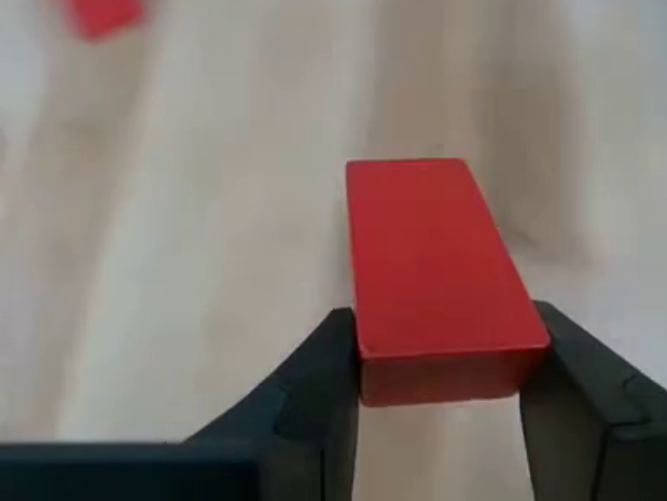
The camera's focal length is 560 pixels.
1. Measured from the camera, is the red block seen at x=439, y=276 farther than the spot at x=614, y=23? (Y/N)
N
